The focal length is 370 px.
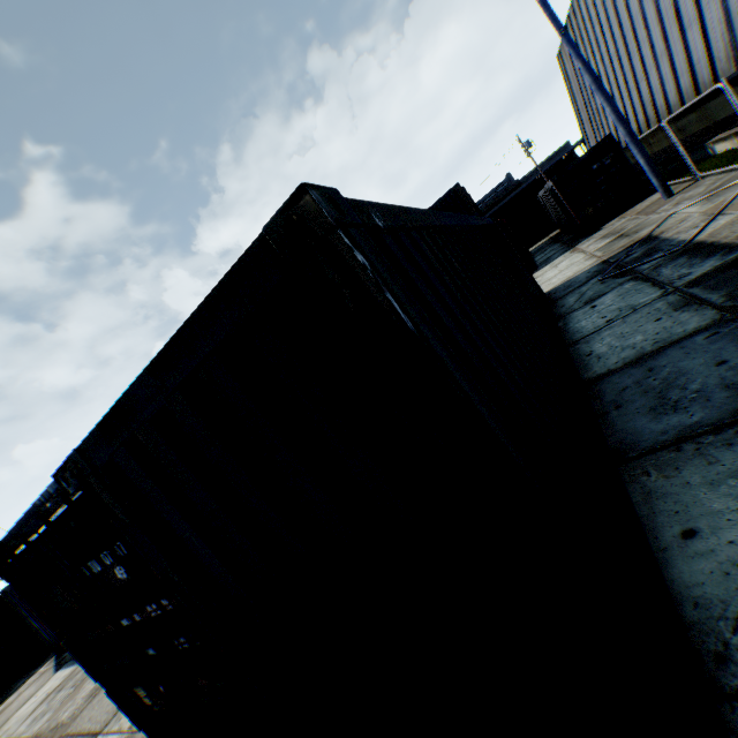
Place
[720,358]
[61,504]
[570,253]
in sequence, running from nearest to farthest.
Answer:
[61,504] → [720,358] → [570,253]

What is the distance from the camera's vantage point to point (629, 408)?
418 cm

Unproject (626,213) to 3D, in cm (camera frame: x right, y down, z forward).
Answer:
(1041, -626, 1490)

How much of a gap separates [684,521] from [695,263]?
19.1ft

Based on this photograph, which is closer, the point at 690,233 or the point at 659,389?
the point at 659,389

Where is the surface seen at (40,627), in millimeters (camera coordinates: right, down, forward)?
(-11627, 9175, 13078)

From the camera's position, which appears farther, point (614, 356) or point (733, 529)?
point (614, 356)

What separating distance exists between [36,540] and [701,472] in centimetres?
570

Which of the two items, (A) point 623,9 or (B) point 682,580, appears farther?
(A) point 623,9

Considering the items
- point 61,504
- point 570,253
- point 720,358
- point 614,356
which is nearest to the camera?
point 61,504

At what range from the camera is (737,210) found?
23.8 ft

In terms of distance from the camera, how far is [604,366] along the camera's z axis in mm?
5375

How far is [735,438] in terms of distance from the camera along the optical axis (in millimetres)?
2973

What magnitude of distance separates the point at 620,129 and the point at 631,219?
2.98 m

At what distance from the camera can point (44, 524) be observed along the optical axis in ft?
10.5

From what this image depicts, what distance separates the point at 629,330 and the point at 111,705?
10.8 meters

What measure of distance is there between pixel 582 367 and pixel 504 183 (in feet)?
199

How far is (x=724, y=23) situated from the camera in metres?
11.2

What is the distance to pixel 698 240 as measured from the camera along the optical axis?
725cm

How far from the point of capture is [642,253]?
8906mm

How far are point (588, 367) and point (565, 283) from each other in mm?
6933

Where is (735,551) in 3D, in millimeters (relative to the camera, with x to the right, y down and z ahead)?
(2279, 1138, 2297)

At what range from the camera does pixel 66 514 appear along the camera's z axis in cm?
296
